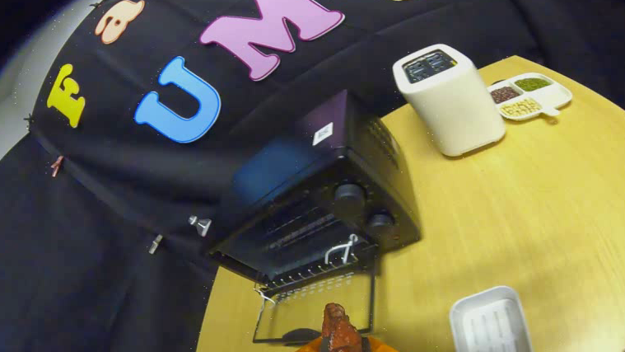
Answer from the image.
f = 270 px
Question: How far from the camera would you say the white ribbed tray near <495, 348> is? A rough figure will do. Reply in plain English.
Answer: The camera sees the white ribbed tray near <495, 348> at a depth of 167 mm.

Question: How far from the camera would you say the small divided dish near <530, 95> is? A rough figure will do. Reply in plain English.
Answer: The camera sees the small divided dish near <530, 95> at a depth of 361 mm.

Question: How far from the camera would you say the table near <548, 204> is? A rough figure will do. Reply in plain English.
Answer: The camera sees the table near <548, 204> at a depth of 243 mm.

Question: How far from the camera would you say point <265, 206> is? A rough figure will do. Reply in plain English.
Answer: The camera sees point <265, 206> at a depth of 325 mm.

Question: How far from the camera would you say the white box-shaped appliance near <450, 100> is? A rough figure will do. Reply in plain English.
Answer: The camera sees the white box-shaped appliance near <450, 100> at a depth of 323 mm.

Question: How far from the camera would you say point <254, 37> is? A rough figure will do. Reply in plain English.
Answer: The camera sees point <254, 37> at a depth of 698 mm.

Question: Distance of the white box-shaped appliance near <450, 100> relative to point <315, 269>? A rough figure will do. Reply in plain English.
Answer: The real-world distance between point <315, 269> and the white box-shaped appliance near <450, 100> is approximately 358 mm.

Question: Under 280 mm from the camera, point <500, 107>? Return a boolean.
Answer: False

